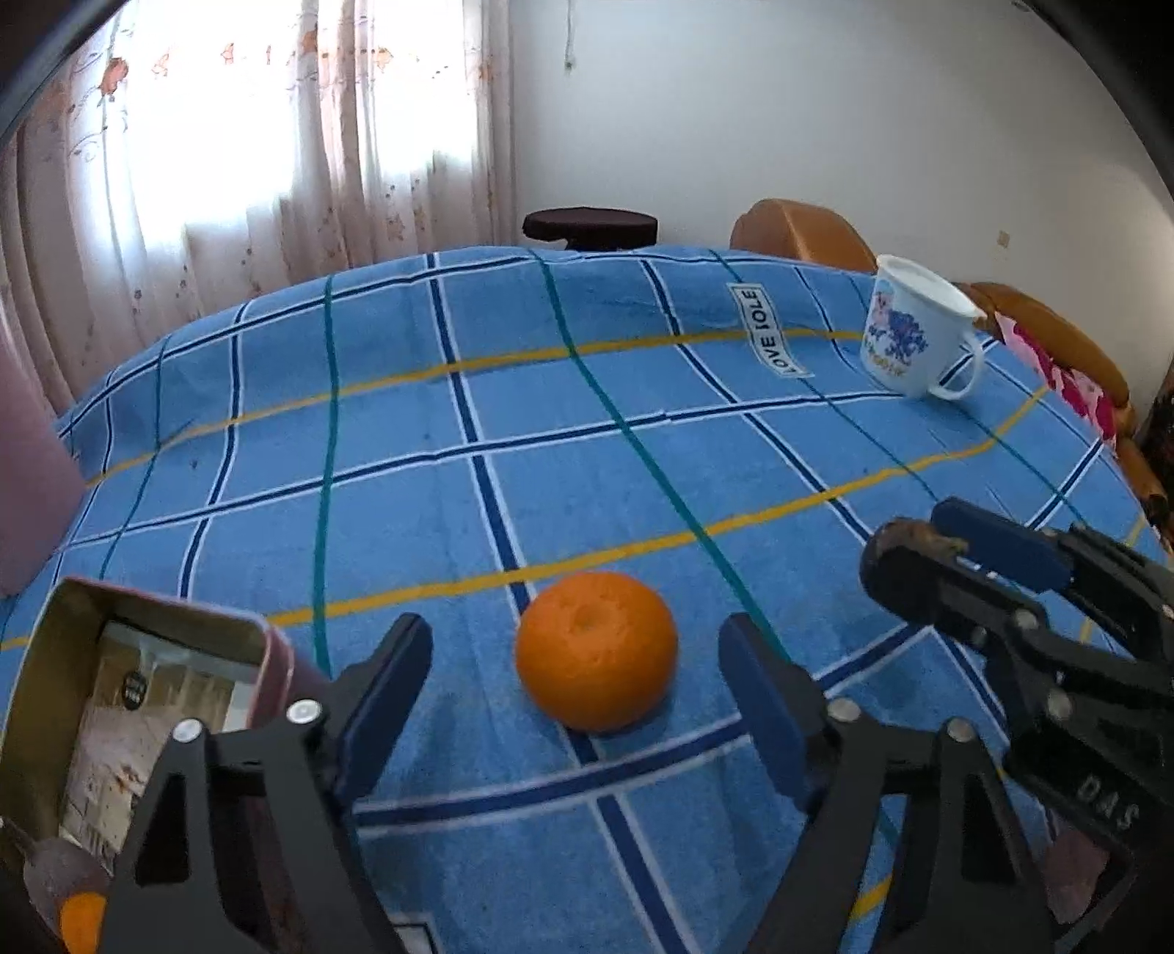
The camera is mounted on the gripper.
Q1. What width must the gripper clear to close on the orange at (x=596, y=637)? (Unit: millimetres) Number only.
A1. 45

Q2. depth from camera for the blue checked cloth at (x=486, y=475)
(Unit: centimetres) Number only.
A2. 20.2

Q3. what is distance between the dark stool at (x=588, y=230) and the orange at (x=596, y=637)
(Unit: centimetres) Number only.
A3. 192.3

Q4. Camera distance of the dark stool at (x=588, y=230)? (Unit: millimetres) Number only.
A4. 1634

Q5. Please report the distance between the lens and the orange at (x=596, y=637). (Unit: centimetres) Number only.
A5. 11.2

